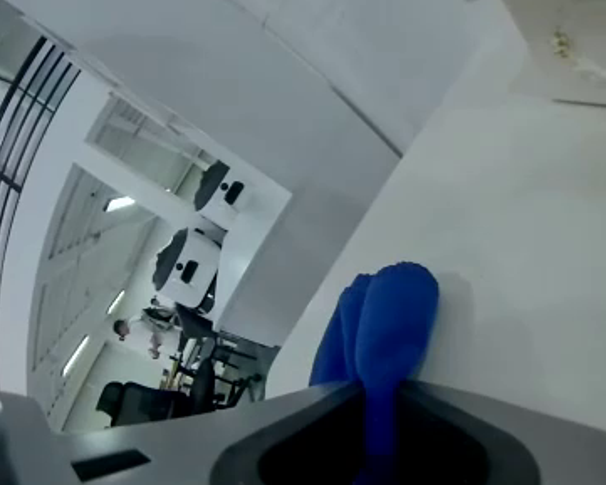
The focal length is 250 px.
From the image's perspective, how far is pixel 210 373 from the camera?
6.194 ft

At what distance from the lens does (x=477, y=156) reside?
0.140m

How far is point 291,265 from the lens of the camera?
611mm

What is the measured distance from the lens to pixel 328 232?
0.615m

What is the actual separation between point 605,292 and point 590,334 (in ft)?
0.058

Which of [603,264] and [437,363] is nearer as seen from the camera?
[603,264]

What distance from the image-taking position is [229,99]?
49.3 centimetres

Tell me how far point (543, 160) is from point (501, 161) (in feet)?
0.091

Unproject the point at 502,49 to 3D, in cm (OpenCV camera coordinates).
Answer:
(18.5, -20.7, 17.1)

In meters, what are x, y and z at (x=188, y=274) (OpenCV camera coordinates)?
(-0.850, 0.223, 1.894)

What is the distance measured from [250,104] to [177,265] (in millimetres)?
1638

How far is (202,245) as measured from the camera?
198.4 centimetres

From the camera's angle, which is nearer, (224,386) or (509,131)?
(509,131)

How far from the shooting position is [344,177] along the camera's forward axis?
59.1cm

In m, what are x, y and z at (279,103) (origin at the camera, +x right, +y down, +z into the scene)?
(-0.060, -0.291, 0.517)

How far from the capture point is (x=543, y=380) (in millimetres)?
57

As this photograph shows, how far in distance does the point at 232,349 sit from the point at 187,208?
1.381 meters

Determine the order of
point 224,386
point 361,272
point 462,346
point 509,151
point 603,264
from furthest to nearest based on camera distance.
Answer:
point 224,386 > point 361,272 > point 509,151 > point 462,346 > point 603,264

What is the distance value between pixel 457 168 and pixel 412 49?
0.279 metres

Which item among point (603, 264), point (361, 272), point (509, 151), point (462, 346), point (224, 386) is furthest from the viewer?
point (224, 386)

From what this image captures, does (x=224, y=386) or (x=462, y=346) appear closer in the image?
(x=462, y=346)

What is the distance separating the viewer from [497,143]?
0.425ft

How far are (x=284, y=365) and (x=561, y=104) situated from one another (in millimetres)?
297
